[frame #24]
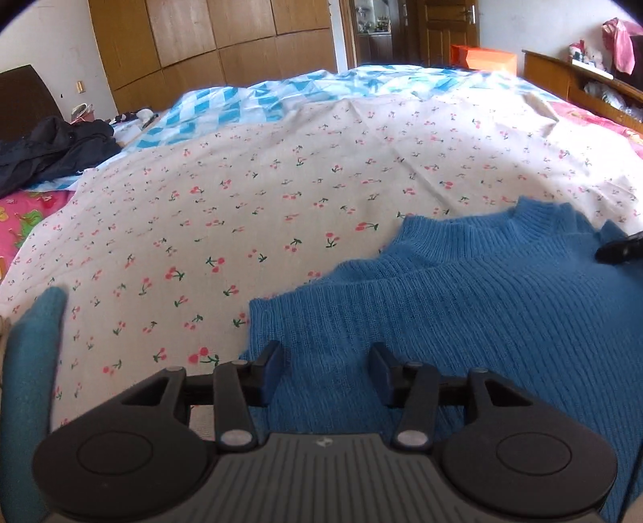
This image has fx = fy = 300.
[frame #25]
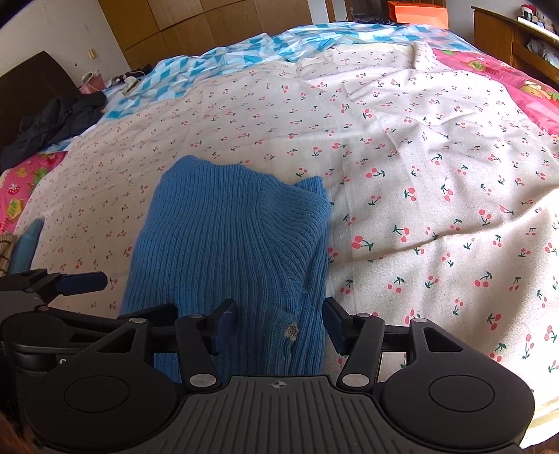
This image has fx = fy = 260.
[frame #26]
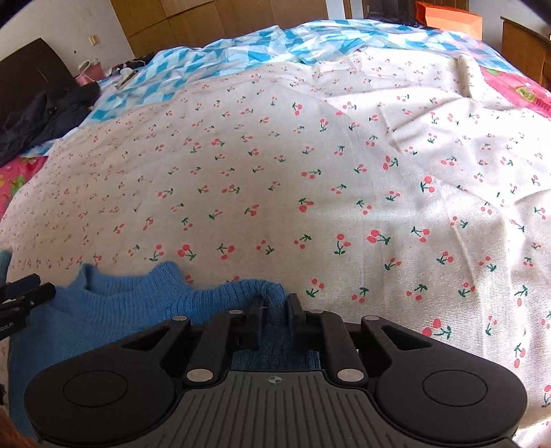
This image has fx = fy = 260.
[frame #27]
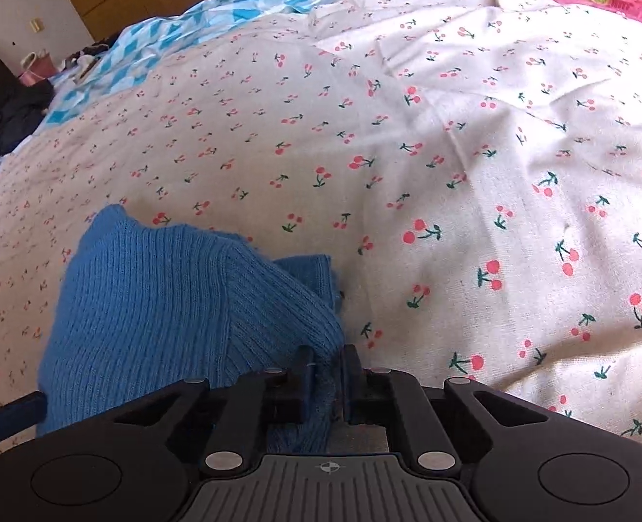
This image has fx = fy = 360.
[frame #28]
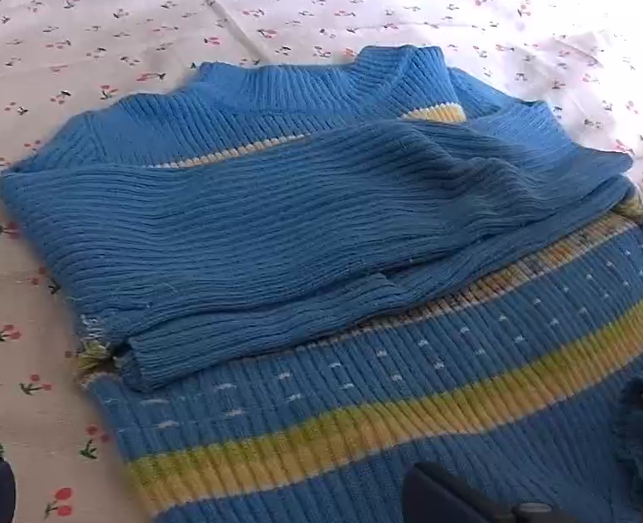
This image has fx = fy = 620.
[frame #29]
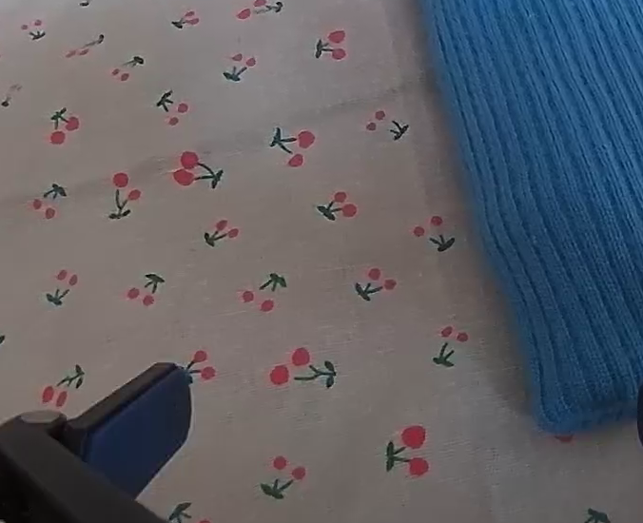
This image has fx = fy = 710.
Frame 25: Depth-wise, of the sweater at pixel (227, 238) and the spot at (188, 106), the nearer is the sweater at pixel (227, 238).
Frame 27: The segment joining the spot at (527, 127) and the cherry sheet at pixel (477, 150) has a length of 0.04 metres.
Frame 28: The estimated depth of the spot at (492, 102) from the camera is 0.42 metres.
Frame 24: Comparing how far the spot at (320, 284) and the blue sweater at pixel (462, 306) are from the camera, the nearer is the blue sweater at pixel (462, 306).
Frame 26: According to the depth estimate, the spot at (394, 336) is 0.08 metres from the camera.
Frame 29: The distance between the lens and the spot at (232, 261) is 0.23 metres.
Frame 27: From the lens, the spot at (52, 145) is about 0.52 metres away.
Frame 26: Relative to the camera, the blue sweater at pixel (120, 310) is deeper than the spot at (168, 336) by 0.08 metres.
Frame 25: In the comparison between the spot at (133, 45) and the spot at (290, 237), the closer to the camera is the spot at (290, 237).
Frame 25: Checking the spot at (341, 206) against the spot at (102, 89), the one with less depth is the spot at (341, 206).
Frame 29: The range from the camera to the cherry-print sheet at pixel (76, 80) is 0.28 metres.
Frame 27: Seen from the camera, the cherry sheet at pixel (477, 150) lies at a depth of 0.18 metres.
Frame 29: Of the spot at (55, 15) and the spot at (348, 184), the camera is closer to the spot at (348, 184).
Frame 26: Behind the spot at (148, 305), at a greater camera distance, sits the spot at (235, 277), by 0.04 metres.
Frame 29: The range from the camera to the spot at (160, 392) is 0.13 metres.
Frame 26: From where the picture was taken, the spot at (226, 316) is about 0.09 metres away.
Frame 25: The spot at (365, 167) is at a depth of 0.25 metres.
